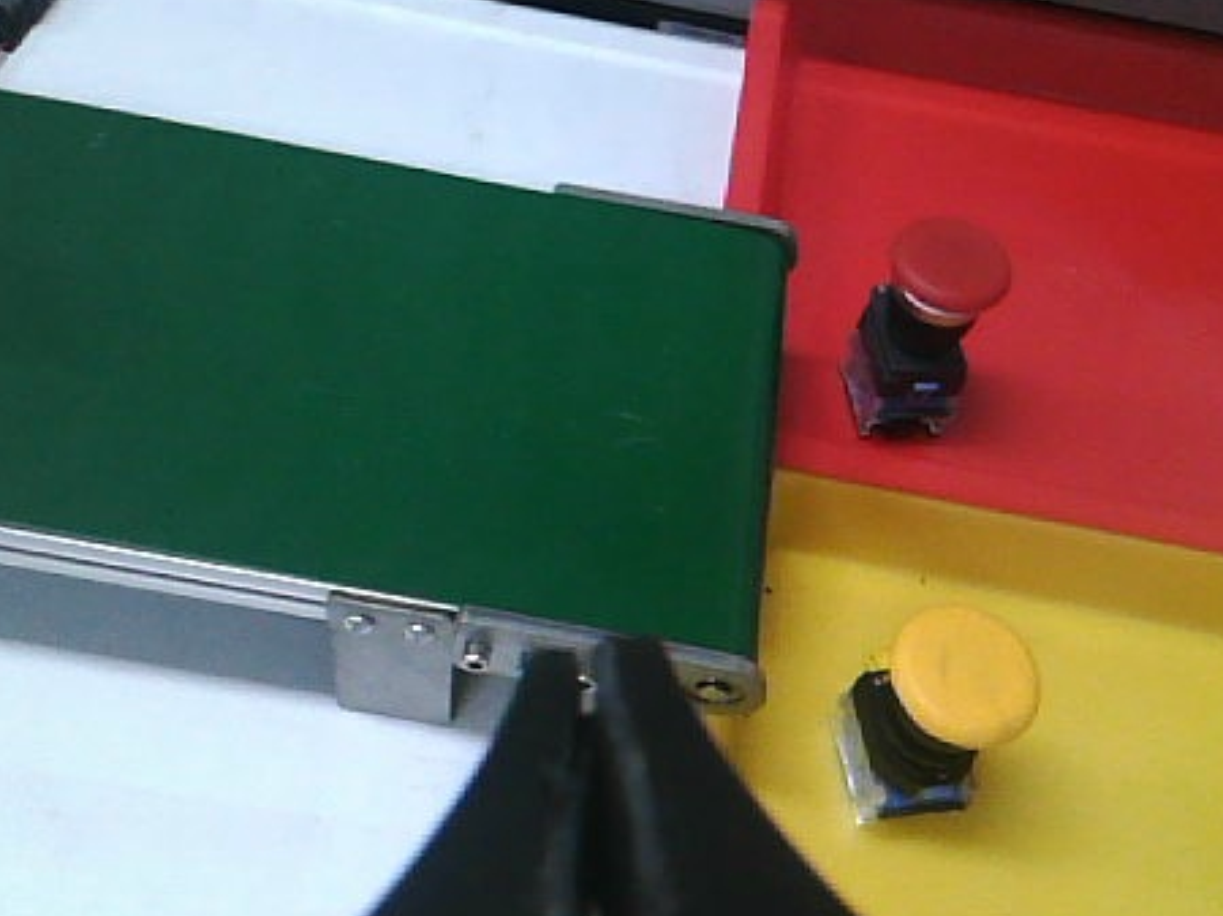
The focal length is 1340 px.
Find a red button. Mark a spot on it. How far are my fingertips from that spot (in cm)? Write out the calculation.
Where the fingertips would meet: pixel (624, 752), depth ≈ 11.7 cm
Red button: pixel (952, 265), depth ≈ 41.1 cm
Forward = object depth − fingertip depth = 41.1 − 11.7 = 29.4 cm
Right of the fingertips ≈ 10.8 cm
Down from the fingertips ≈ -6.9 cm
Total distance = √(forward² + right² + down²) = √(29.4² + 10.8² + (-6.9)²) = 32.1 cm
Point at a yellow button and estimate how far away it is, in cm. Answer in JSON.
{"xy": [963, 672], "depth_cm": 33.8}
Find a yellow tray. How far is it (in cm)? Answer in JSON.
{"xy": [1210, 862], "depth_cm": 38.9}
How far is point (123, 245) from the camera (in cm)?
39.6
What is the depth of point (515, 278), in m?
0.40
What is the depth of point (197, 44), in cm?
54.6
